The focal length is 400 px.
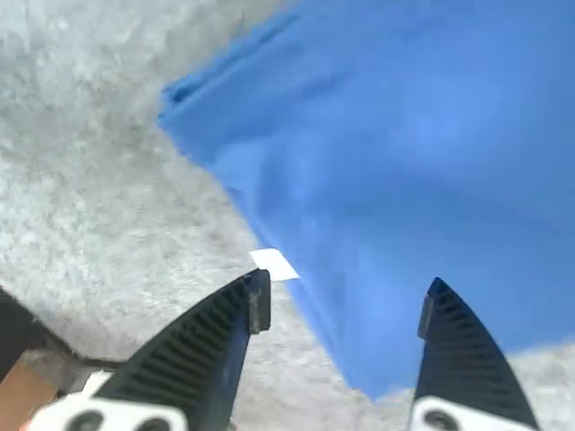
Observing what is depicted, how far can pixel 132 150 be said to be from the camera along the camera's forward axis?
0.159 meters

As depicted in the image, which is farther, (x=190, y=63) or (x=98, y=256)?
(x=98, y=256)

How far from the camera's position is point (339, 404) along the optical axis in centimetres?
25.5

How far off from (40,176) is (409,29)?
6.09 inches

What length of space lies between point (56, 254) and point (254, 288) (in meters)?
0.131

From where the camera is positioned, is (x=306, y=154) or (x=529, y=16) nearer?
(x=529, y=16)

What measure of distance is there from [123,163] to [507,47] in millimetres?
142

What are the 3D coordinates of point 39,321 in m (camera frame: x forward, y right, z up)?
(0.232, -0.147, -0.061)

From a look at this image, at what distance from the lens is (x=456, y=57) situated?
0.127 metres

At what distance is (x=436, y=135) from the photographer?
14.4 centimetres

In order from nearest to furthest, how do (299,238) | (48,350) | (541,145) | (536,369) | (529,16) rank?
(529,16) < (541,145) < (299,238) < (536,369) < (48,350)

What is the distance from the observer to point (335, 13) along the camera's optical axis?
0.122 metres

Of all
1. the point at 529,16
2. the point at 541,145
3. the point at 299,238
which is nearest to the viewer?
the point at 529,16

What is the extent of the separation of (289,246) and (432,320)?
8.6 cm

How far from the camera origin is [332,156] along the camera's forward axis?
152mm

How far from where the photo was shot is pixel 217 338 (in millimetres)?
99

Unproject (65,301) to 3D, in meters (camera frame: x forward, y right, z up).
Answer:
(0.220, -0.125, -0.046)

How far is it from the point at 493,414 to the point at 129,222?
157 mm

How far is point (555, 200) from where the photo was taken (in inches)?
6.14

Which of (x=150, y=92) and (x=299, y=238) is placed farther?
(x=299, y=238)

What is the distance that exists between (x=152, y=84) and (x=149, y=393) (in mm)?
104

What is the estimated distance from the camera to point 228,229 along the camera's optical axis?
17.9cm

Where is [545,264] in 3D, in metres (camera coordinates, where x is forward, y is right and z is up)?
(0.175, 0.107, -0.021)
